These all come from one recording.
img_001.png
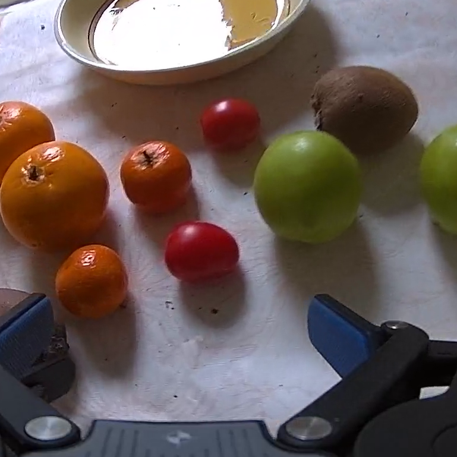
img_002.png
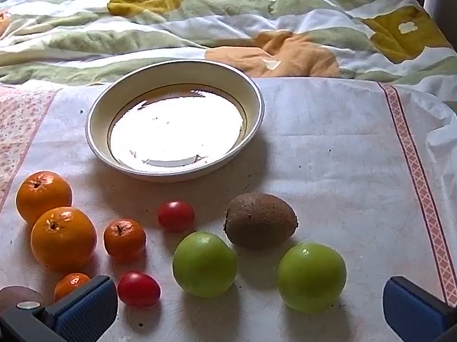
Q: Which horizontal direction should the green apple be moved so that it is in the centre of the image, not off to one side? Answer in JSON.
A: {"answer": "left"}
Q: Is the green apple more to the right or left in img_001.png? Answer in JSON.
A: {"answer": "right"}
